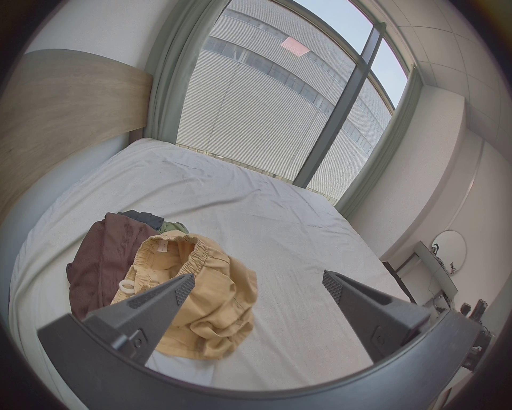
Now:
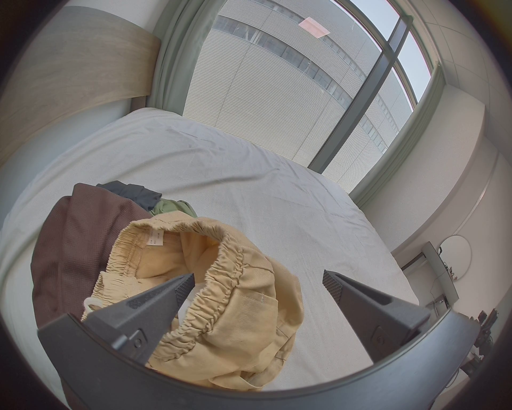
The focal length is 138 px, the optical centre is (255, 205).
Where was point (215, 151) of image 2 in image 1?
[204, 179]
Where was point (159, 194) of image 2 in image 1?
[162, 219]
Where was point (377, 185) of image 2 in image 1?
[361, 193]
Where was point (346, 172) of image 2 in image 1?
[329, 184]
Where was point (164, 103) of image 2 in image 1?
[159, 132]
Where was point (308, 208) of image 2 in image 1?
[284, 222]
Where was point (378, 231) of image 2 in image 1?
[367, 236]
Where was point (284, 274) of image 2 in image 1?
[240, 267]
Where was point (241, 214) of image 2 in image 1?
[223, 231]
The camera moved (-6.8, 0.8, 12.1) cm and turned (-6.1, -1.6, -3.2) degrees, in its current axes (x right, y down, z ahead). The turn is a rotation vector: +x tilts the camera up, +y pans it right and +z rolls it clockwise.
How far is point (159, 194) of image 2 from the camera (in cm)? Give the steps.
In image 1: (162, 219)
Lens distortion: too large to triangulate
Depth by eye ≈ 24.0 cm
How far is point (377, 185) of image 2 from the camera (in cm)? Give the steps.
In image 1: (361, 193)
Lens distortion: too large to triangulate
Depth by eye ≈ 142.6 cm
